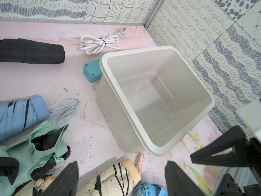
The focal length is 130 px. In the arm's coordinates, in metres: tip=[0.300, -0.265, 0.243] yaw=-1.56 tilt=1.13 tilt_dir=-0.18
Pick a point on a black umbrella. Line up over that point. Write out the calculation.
Black umbrella: at (24, 52)
Going straight down, the gripper lands at: (83, 185)
Offset right in the picture ≈ -0.185 m
Offset up in the picture ≈ 0.248 m
Picture right, in the arm's axes = (cos(yaw), sin(yaw)) = (cos(-1.56), sin(-1.56)) = (0.011, -1.000)
Picture up, in the arm's axes = (-sin(yaw), cos(yaw)) = (1.000, 0.011)
Move = offset right · picture right + offset up · picture up = -0.185 · (0.011, -1.000) + 0.248 · (1.000, 0.011) = (0.246, 0.188) m
New position = tip + move = (0.300, -0.265) + (0.246, 0.188) = (0.546, -0.077) m
Distance to move = √(0.246² + 0.188²) = 0.310 m
Lined up before moving (within 0.02 m)? 0.310 ≥ 0.02, so no
